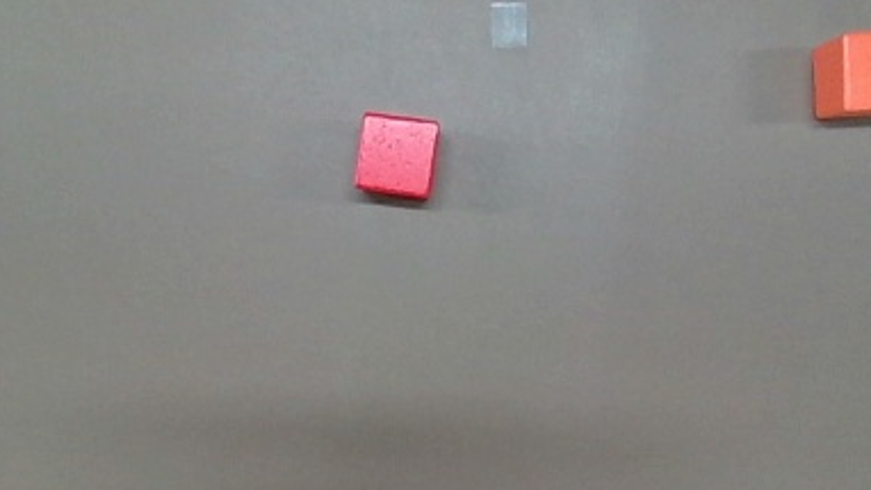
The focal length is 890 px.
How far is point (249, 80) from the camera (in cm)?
61.3
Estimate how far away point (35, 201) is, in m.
0.62
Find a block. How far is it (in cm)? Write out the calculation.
Location: (867, 71)
Opposite edges: (865, 30), (869, 114)
Size in pixels = √((869 - 865)² + (114 - 30)²) = 84 px
Real size ≈ 5.4 cm
Depth = focal length · real size / size in pixels = 890 · 5.4 / 84 = 57.2 cm
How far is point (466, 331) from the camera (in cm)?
62.9
